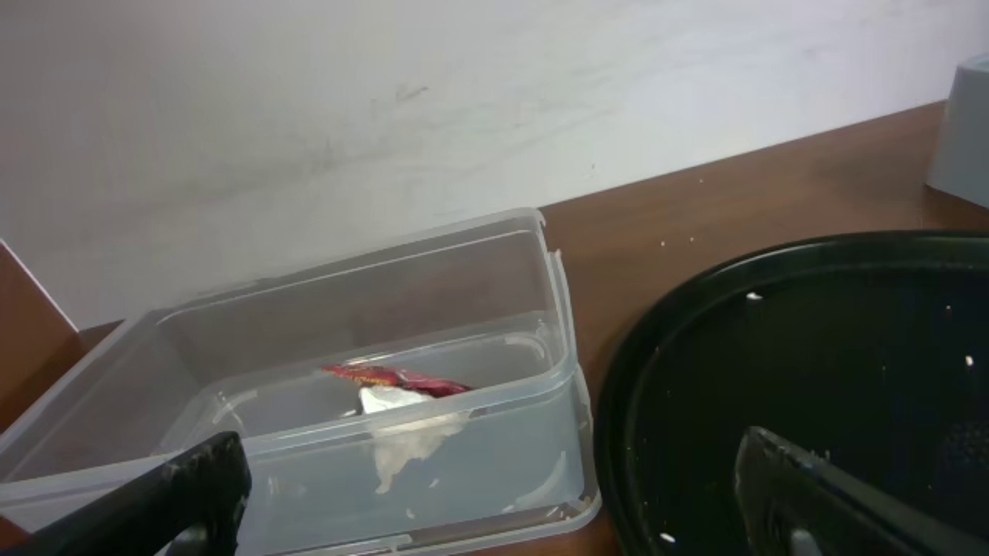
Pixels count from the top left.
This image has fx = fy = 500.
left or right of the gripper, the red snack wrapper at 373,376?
left

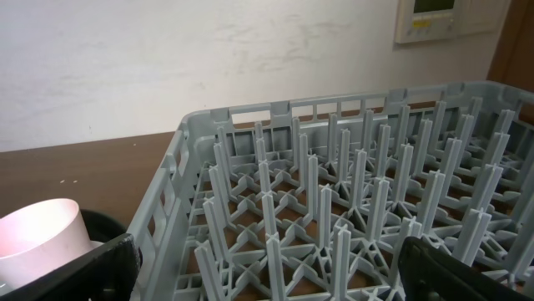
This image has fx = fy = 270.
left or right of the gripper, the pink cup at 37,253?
left

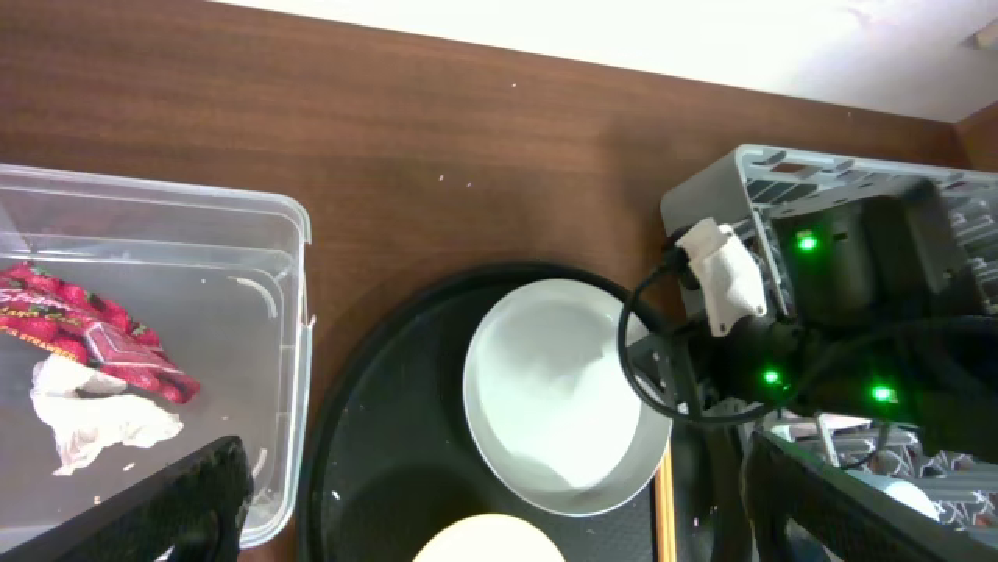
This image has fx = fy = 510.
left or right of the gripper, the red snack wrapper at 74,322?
left

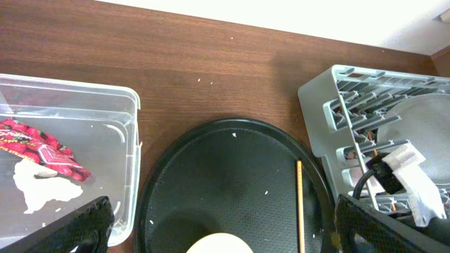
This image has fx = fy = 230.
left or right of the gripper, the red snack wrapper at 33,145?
left

